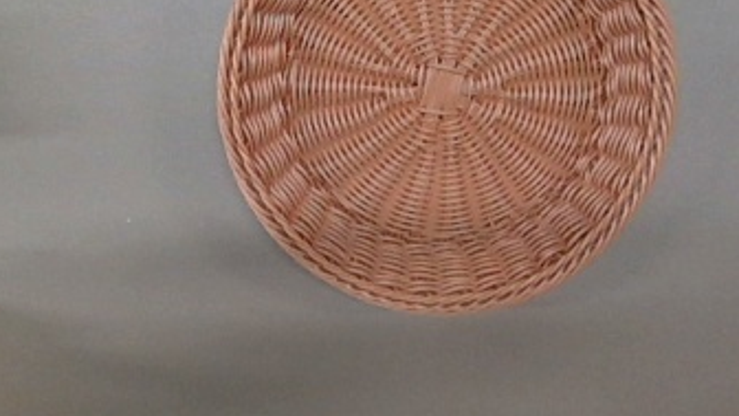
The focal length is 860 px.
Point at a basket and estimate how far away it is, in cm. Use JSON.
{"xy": [449, 73], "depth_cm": 58.8}
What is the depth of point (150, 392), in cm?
64.9
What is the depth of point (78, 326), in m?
0.638
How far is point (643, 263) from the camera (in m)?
0.623
